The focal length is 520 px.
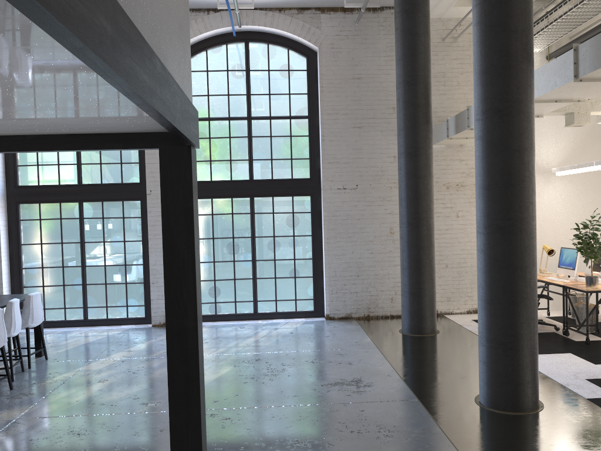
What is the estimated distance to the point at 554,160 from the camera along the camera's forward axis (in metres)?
9.25

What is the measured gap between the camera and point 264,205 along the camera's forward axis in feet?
30.7

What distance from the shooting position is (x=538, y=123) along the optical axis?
922cm

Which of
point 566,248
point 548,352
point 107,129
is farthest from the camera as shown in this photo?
point 566,248

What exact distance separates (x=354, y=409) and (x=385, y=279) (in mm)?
4453

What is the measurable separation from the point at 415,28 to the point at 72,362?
6692 mm

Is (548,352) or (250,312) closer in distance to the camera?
(548,352)

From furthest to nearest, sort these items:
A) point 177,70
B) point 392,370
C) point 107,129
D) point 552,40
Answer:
point 552,40 → point 392,370 → point 107,129 → point 177,70

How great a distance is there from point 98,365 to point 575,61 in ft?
20.8

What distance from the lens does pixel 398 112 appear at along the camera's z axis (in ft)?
25.8

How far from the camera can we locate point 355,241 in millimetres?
9127

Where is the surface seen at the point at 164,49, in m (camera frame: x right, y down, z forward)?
(-0.53, -0.71, 2.01)

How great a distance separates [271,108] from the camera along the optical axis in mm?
9301

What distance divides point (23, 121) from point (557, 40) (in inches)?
360

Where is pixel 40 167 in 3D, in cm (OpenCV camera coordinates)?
(-457, -116, 914)

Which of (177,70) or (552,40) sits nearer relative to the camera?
(177,70)

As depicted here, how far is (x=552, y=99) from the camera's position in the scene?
560 centimetres

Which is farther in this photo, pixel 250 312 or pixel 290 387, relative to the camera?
pixel 250 312

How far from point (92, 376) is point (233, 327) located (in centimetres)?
285

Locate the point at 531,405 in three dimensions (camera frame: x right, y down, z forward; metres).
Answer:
(2.09, 1.56, 4.72)

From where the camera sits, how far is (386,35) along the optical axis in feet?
29.7

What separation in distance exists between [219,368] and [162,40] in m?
5.02

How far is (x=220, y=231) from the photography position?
933 centimetres
